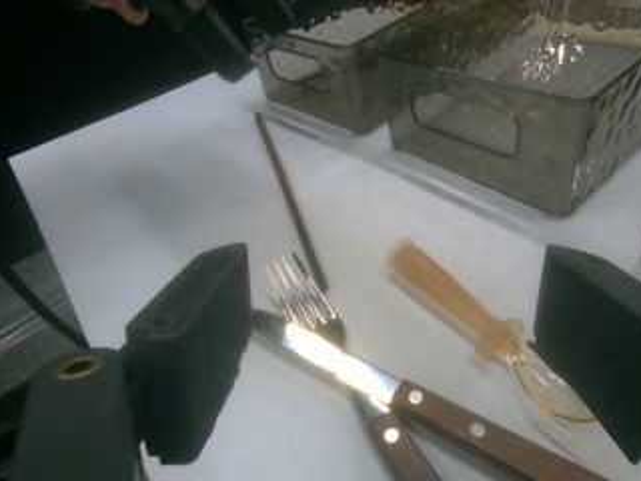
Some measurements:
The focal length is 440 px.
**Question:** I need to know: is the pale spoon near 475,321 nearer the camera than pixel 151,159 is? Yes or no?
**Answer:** yes

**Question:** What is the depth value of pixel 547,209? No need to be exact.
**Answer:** 25 centimeters

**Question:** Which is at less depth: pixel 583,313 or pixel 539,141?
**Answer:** pixel 583,313

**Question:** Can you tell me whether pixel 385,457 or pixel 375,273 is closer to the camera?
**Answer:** pixel 385,457

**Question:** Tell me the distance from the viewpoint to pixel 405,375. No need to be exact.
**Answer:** 20 centimeters

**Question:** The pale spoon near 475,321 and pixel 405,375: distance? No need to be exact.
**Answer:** 4 centimeters

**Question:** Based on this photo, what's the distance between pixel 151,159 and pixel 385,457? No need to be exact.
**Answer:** 35 centimeters

